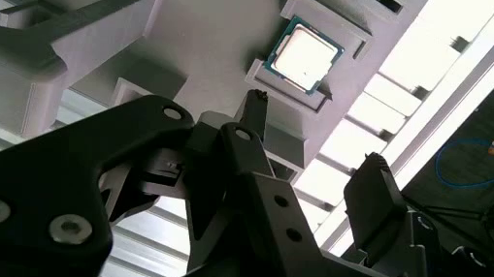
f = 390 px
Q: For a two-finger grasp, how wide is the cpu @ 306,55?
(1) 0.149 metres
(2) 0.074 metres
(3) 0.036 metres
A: (3)
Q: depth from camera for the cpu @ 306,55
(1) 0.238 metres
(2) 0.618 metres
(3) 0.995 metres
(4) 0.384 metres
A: (1)
